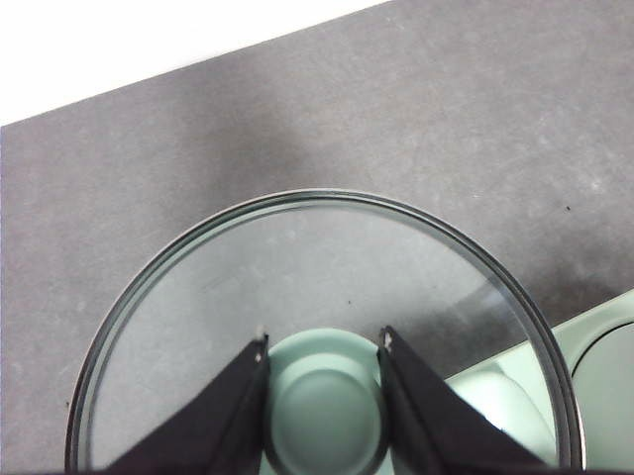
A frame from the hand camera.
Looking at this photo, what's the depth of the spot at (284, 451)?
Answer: Somewhere near 99 mm.
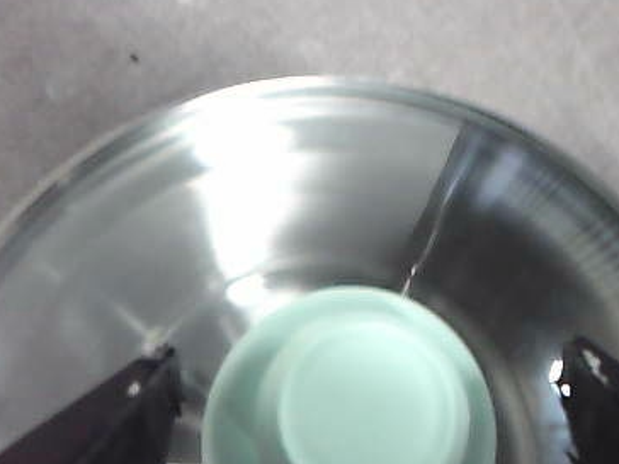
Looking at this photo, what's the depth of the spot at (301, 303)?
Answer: Somewhere near 131 mm.
